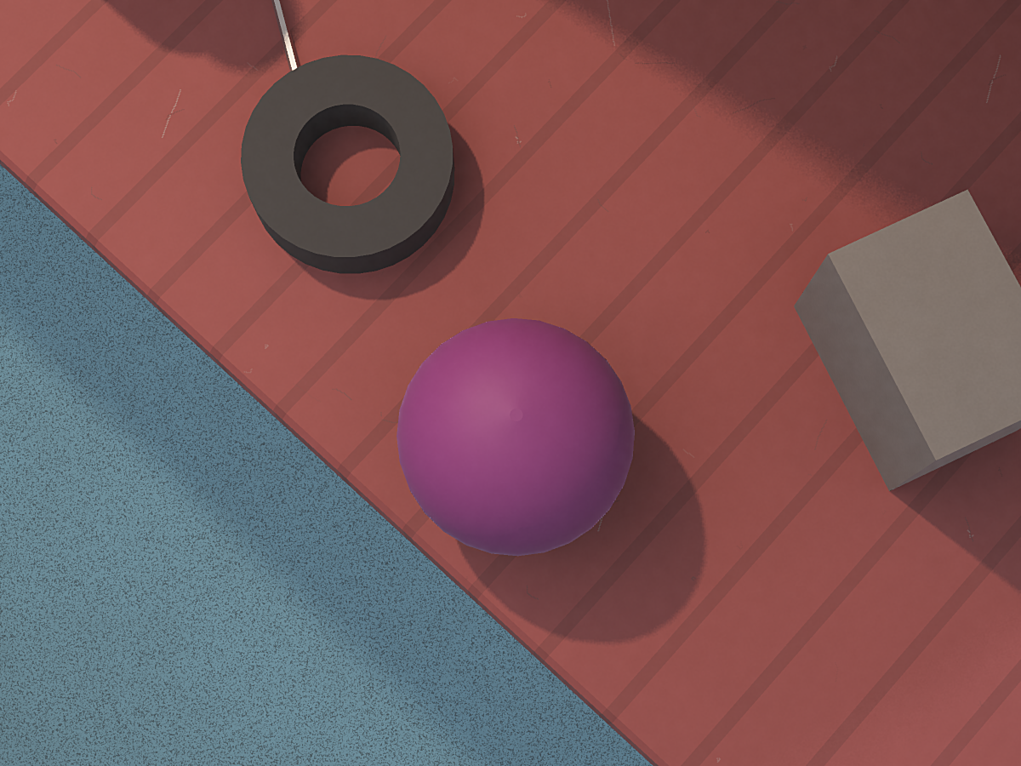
Query: How far away does the roll of tape sit from the point where this was shot?
Result: The camera is 0.535 metres from the roll of tape.
Query: Would you mind estimating how wide the roll of tape is?
Result: The roll of tape: about 0.063 metres.
Query: Quick check: width of the ball?
Result: I'd say 0.065 metres.
